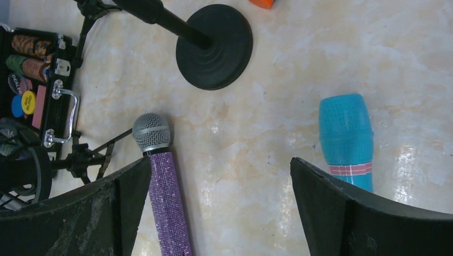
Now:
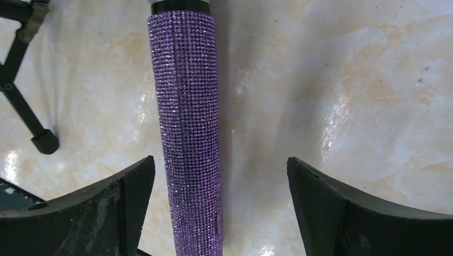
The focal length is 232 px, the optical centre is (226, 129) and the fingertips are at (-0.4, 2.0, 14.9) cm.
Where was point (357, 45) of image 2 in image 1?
[235, 150]
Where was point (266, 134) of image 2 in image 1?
[207, 203]
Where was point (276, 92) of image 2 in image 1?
[207, 180]
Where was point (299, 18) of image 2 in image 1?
[209, 142]
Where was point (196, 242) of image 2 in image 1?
out of view
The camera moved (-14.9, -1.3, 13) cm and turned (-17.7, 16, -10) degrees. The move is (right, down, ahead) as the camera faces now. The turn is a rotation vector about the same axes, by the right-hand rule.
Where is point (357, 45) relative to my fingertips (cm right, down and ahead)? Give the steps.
In image 1: (235, 150)
Lens distortion: small
Corrected for the turn = (235, 150) rotated by (17.7, -16, 10) degrees = (171, 72)
Disparity in x = 171 - 357 = -186 px
Pixels from centre = 171 - 226 = -55 px
Depth = (focal length × move right - pixels from centre × move ahead) / disparity = (232 × (-14.9) - (-55) × 13) / (-186) = (-3456.8 - (-715)) / (-186) = -2741.8 / (-186) = 14.7 cm
Right of the camera = (x - centre x) × depth / focal length = (357 - 226) × 14.7 / 232 = 8.3 cm
Down from the camera = (y - centre y) × depth / focal length = (45 - 129) × 14.7 / 232 = -5.3 cm
Offset = (right, down, depth) - fingertips = (8.3, -5.3, 14.7) - (-0.4, 2.0, 14.9) = (8.7, -7.3, -0.2) cm
Would closing now pinch that exact spot? no
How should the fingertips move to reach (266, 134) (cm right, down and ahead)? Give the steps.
In image 1: (207, 203)
Lens distortion: small
Corrected for the turn = (207, 203) rotated by (17.7, -16, 10) degrees = (134, 121)
Disparity in x = 134 - 266 = -132 px
Pixels from centre = 134 - 226 = -92 px
Depth = (focal length × move right - pixels from centre × move ahead) / disparity = (232 × (-14.9) - (-92) × 13) / (-132) = (-3456.8 - (-1196)) / (-132) = -2260.8 / (-132) = 17.1 cm
Right of the camera = (x - centre x) × depth / focal length = (266 - 226) × 17.1 / 232 = 2.9 cm
Down from the camera = (y - centre y) × depth / focal length = (134 - 129) × 17.1 / 232 = 0.4 cm
Offset = (right, down, depth) - fingertips = (2.9, 0.4, 17.1) - (-0.4, 2.0, 14.9) = (3.3, -1.6, 2.2) cm
Would closing now pinch that exact spot? no
